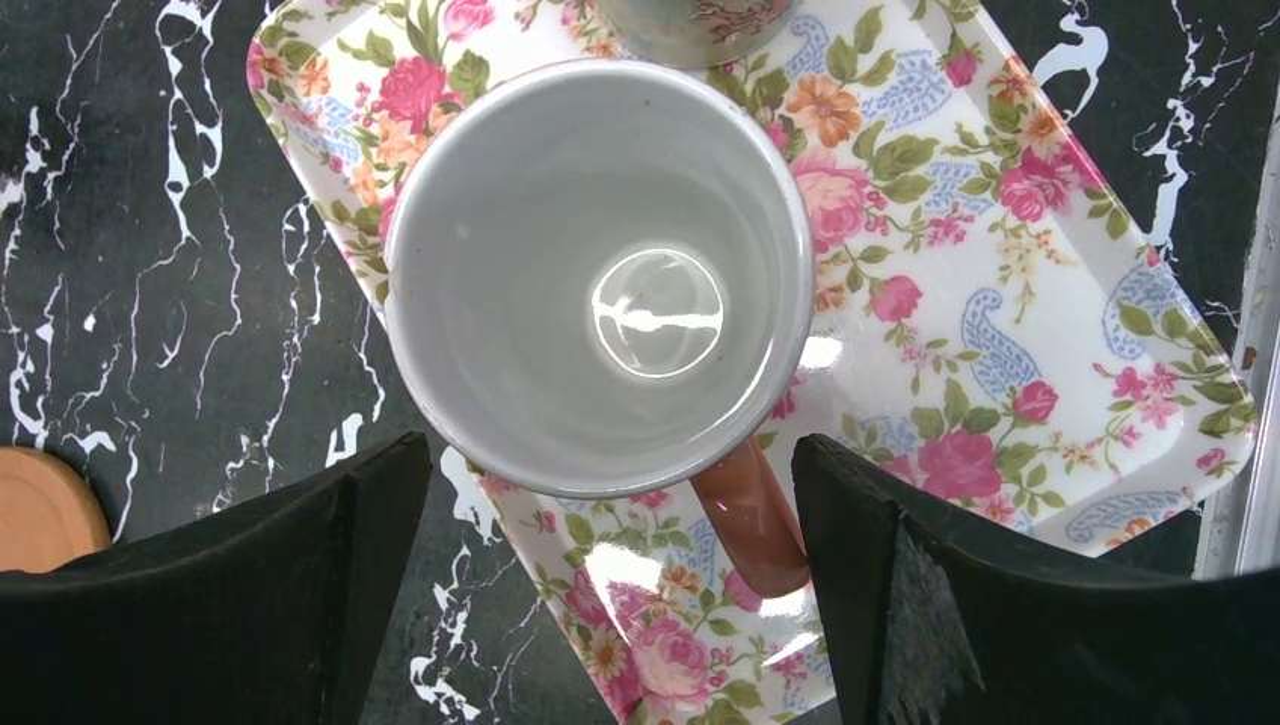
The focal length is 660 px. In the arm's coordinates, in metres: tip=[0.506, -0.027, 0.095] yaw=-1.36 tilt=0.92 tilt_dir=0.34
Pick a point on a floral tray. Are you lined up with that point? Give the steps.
Floral tray: at (1015, 369)
Going straight down, the gripper lands at: (606, 446)
Offset right in the picture: about 0.115 m
Offset up in the picture: about 0.018 m
Picture right, in the arm's axes = (cos(yaw), sin(yaw)) = (cos(-1.36), sin(-1.36)) = (0.209, -0.978)
Picture up, in the arm's axes = (-sin(yaw), cos(yaw)) = (0.978, 0.209)
Move = offset right * picture right + offset up * picture up = 0.115 * (0.209, -0.978) + 0.018 * (0.978, 0.209) = (0.042, -0.109) m
Target = tip + move = (0.506, -0.027) + (0.042, -0.109) = (0.548, -0.136) m
Length of the move = sqrt(0.042^2 + (-0.109)^2) = 0.117 m
Lined up (within 0.02 m)? 0.117 >= 0.02, so no
